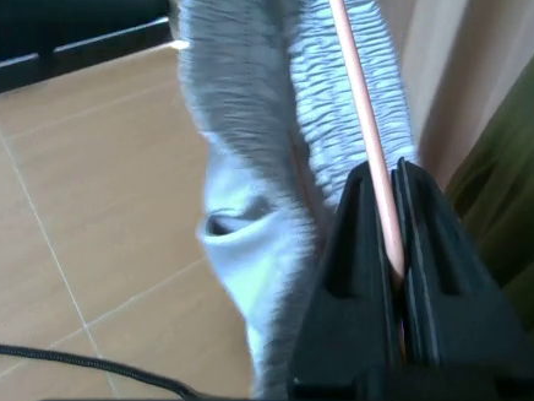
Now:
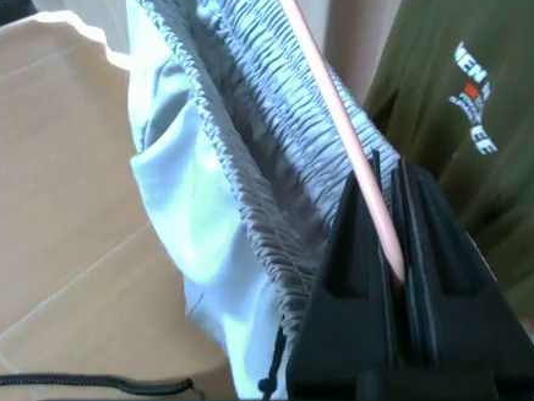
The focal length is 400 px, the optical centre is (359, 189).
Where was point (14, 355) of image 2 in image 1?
[102, 340]
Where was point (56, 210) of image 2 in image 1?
[159, 215]
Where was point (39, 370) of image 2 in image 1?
[119, 360]
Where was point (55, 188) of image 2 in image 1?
[161, 195]
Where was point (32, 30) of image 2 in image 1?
[167, 55]
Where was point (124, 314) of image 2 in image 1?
[197, 324]
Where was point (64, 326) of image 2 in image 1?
[145, 324]
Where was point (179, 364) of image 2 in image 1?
[237, 385]
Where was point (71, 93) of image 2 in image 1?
[189, 113]
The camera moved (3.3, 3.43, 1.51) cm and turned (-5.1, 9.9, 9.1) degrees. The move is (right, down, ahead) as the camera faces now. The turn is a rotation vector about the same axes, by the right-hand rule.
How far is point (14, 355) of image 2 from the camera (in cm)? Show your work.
Same point in image 1: (102, 340)
Lens distortion: too large to triangulate
Depth by eye ~ 89.3 cm
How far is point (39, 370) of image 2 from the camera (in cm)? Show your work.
Same point in image 1: (119, 360)
Lens distortion: too large to triangulate
Depth by eye ~ 88.3 cm
